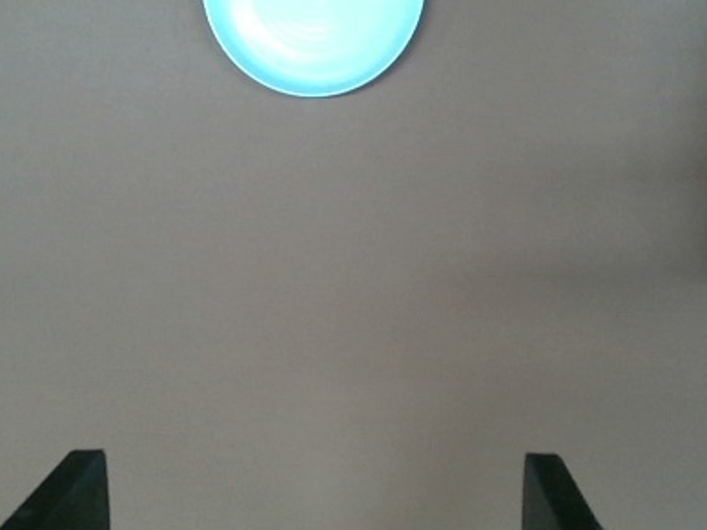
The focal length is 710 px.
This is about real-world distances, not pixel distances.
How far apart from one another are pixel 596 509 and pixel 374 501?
0.213 m

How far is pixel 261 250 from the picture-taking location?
0.647 metres

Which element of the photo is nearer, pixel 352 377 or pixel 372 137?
pixel 372 137

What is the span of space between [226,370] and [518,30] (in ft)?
1.333

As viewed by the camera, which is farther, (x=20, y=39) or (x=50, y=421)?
(x=50, y=421)

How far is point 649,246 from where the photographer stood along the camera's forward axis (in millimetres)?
619

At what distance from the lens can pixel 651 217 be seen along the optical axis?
61.2cm

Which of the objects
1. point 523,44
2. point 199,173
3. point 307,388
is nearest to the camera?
point 523,44

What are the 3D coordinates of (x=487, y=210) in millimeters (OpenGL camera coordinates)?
(118, 49, -622)

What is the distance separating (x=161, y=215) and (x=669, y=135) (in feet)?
1.489

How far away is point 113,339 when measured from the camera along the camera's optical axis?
681 mm

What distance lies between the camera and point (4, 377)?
700mm

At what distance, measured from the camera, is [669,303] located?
630mm

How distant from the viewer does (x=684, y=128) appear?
591 mm

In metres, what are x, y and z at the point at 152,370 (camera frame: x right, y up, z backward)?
(-0.193, -0.101, -0.686)

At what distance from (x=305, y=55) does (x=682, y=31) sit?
0.316 m

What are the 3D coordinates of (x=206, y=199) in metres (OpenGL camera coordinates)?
(-0.133, 0.060, -0.639)

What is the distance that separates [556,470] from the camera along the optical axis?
14.4cm

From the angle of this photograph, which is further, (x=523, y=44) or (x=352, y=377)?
(x=352, y=377)

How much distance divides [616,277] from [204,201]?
0.376m

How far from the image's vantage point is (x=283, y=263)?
64.9 cm

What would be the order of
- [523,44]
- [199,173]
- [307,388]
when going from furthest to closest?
[307,388] > [199,173] > [523,44]

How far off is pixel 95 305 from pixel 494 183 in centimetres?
38.8
